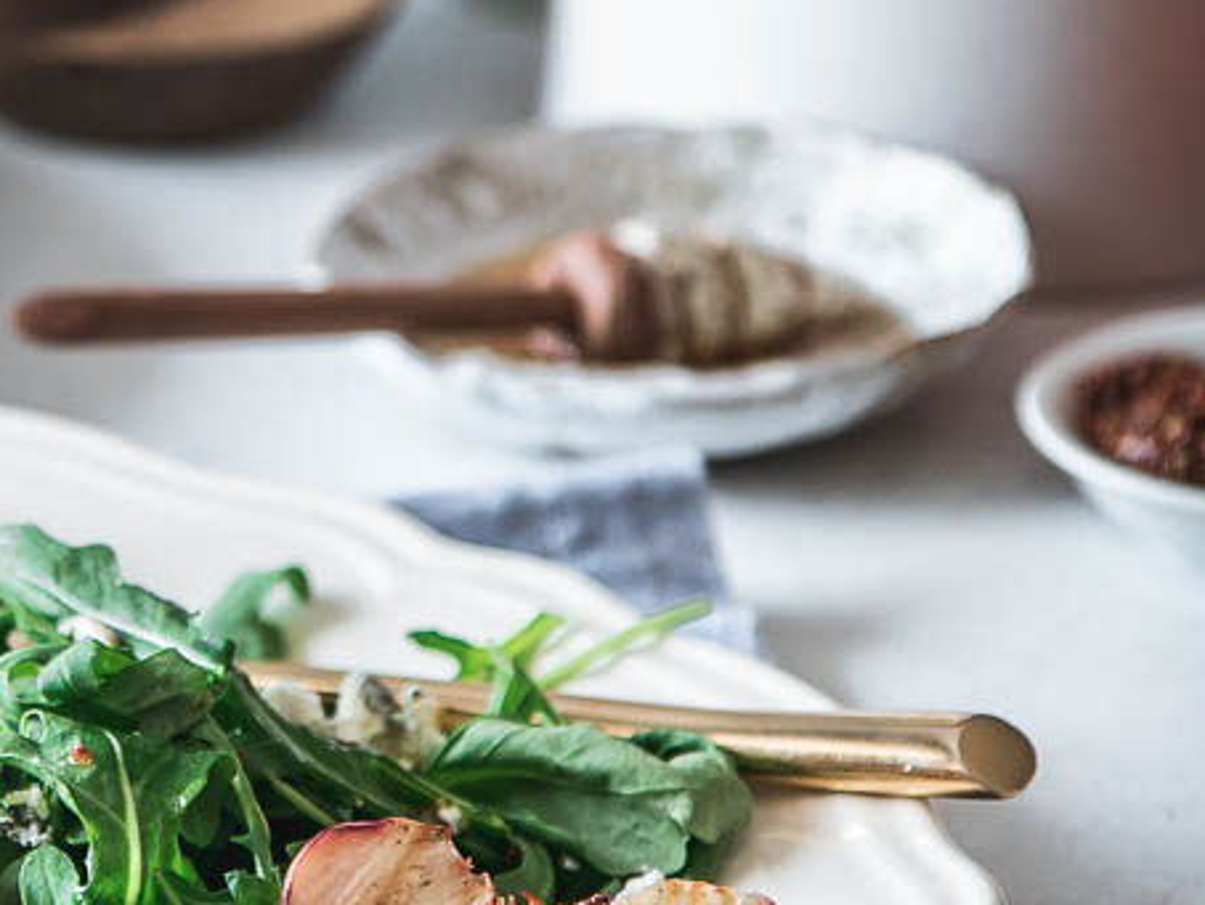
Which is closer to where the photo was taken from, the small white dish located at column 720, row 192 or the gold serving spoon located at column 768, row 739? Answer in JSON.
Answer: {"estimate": "gold serving spoon"}
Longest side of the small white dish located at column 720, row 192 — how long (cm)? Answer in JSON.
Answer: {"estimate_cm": 11.3}
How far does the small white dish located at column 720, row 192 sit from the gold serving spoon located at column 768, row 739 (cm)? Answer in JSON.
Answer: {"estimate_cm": 19.0}
